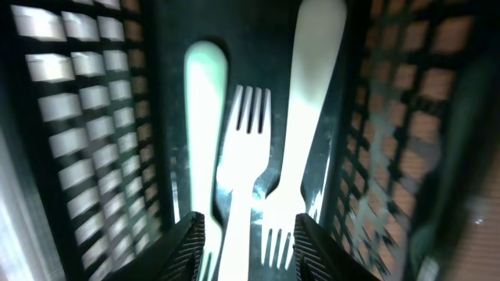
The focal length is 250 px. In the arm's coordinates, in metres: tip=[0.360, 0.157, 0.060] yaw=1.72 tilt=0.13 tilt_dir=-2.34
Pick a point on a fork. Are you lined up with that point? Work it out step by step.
Fork: at (247, 145)
Going straight down, the gripper lands at: (255, 164)
Error right in the picture: about -0.005 m
Error up in the picture: about 0.013 m
Picture right, in the arm's axes = (cos(yaw), sin(yaw)) = (cos(1.72), sin(1.72)) = (-0.149, 0.989)
Picture up, in the arm's axes = (-sin(yaw), cos(yaw)) = (-0.989, -0.149)
Move = error right * picture right + error up * picture up = -0.005 * (-0.149, 0.989) + 0.013 * (-0.989, -0.149) = (-0.012, -0.007) m
Target = tip + move = (0.360, 0.157) + (-0.012, -0.007) = (0.348, 0.150) m
Distance to move = sqrt((-0.012)^2 + (-0.007)^2) = 0.014 m
Lined up (within 0.02 m)? 0.014 < 0.02, so yes
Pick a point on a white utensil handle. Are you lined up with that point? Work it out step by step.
White utensil handle: at (205, 62)
Going straight down, the gripper lands at: (255, 164)
Error right in the picture: about -0.026 m
Error up in the picture: about 0.060 m
Picture right, in the arm's axes = (cos(yaw), sin(yaw)) = (cos(1.72), sin(1.72)) = (-0.149, 0.989)
Picture up, in the arm's axes = (-sin(yaw), cos(yaw)) = (-0.989, -0.149)
Move = error right * picture right + error up * picture up = -0.026 * (-0.149, 0.989) + 0.060 * (-0.989, -0.149) = (-0.055, -0.035) m
Target = tip + move = (0.360, 0.157) + (-0.055, -0.035) = (0.305, 0.122) m
Distance to move = sqrt((-0.055)^2 + (-0.035)^2) = 0.065 m
Lined up (within 0.02 m)? 0.065 >= 0.02, so no
